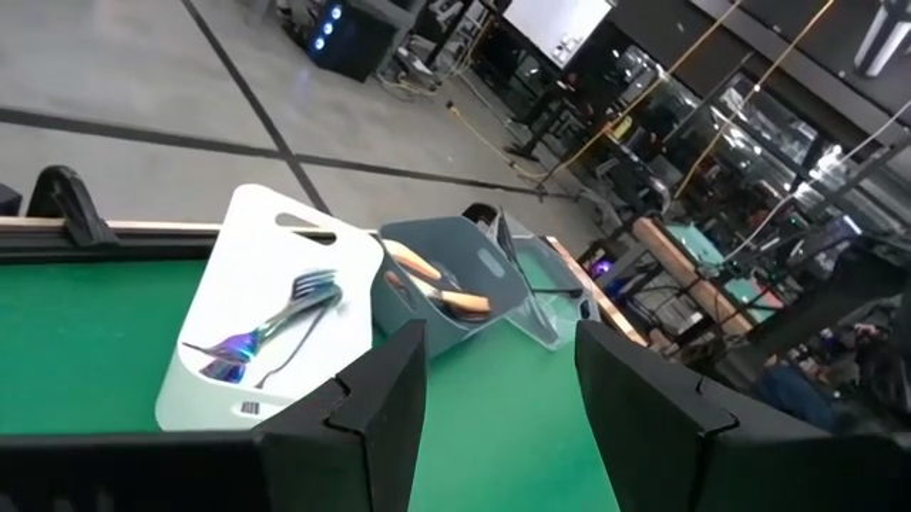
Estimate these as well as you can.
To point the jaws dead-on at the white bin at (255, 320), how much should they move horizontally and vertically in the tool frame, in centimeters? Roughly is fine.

Go 17 centimeters to the left and 11 centimeters down.

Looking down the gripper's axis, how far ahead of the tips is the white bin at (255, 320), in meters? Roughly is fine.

Close to 0.23 meters.

